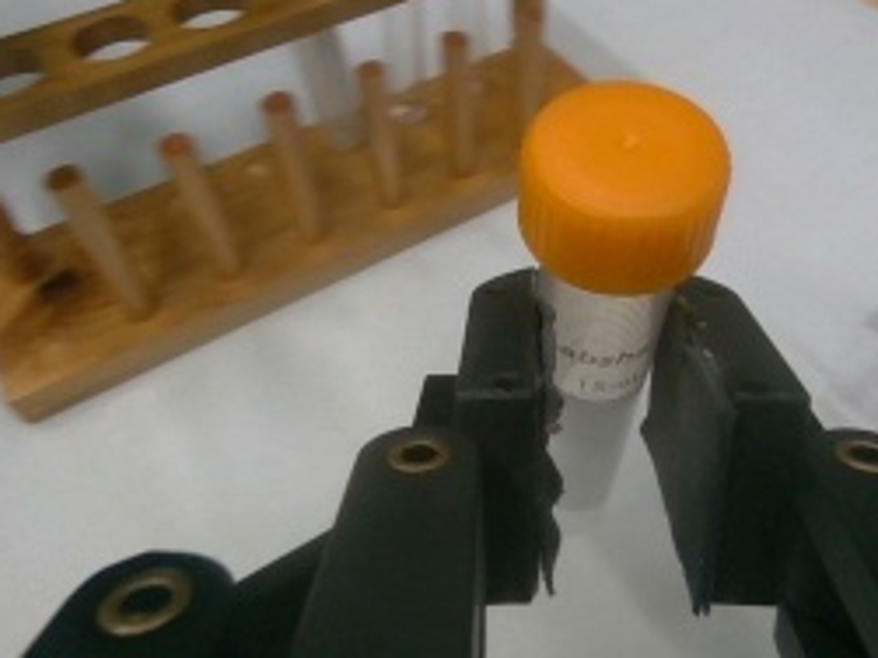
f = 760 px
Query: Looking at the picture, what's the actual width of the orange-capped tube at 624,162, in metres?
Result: The real width of the orange-capped tube at 624,162 is roughly 0.016 m.
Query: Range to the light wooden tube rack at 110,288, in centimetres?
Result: From the lens, the light wooden tube rack at 110,288 is about 23.3 cm away.
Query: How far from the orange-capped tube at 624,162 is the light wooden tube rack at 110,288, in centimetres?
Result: The light wooden tube rack at 110,288 and the orange-capped tube at 624,162 sit about 21.9 cm from each other.
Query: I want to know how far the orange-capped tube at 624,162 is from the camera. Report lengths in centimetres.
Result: The range from the camera to the orange-capped tube at 624,162 is 6.1 cm.
